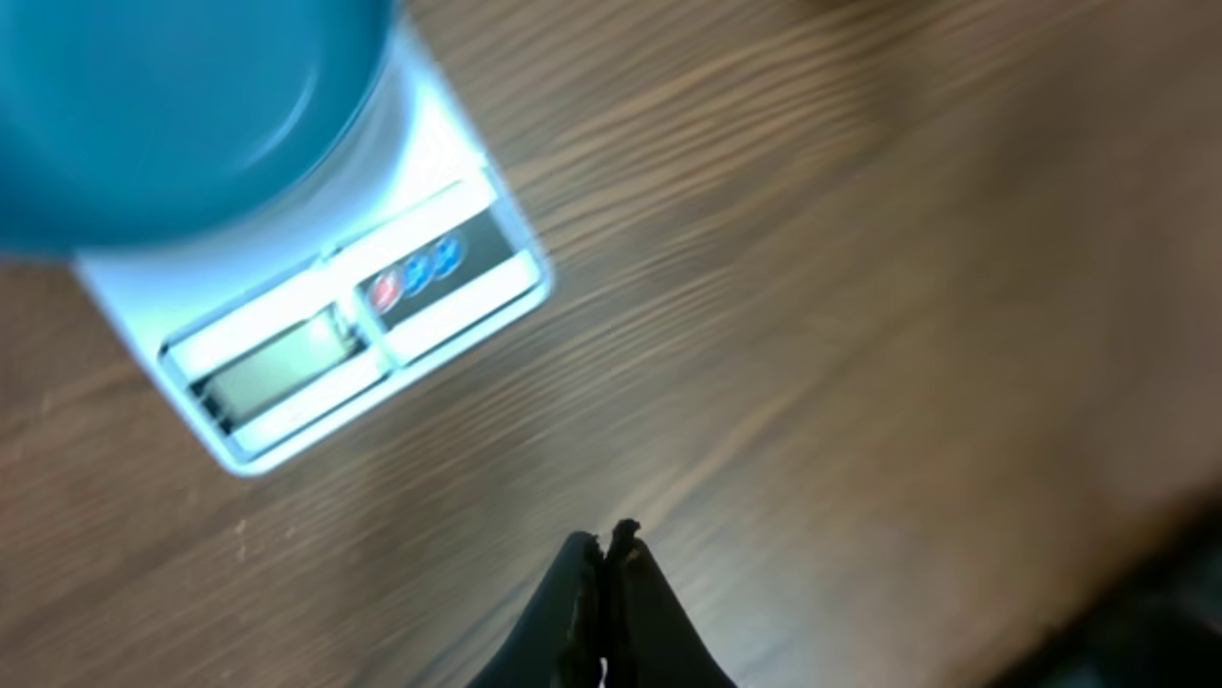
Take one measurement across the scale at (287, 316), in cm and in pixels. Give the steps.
Physical span ~ 15.5 cm
Edges: (159, 386), (485, 155)
Span in pixels = sqrt((485 - 159)**2 + (386 - 155)**2) = 400 px
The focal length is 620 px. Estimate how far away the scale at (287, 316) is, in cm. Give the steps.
Depth = focal length * physical span / span in pixels = 620 * 15.5 / 400 = 24.0 cm
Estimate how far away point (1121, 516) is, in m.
0.367
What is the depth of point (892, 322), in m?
0.330
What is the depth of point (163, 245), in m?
0.232
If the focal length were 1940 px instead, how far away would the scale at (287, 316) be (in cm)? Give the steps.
Depth = focal length * physical span / span in pixels = 1940 * 15.5 / 400 = 75.2 cm
